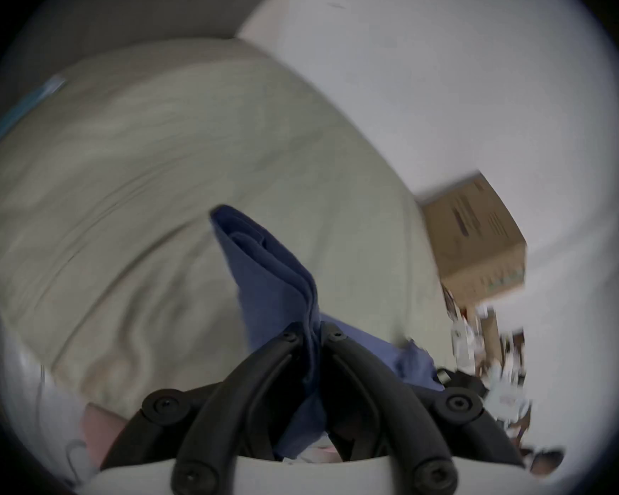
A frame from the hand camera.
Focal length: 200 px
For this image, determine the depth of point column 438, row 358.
roughly 55.6 cm
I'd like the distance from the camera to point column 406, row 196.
roughly 110.9 cm
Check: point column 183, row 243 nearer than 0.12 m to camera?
no
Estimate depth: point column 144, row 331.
roughly 14.3 cm
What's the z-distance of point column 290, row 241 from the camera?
roughly 33.2 cm
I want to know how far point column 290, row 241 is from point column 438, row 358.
roughly 67.5 cm
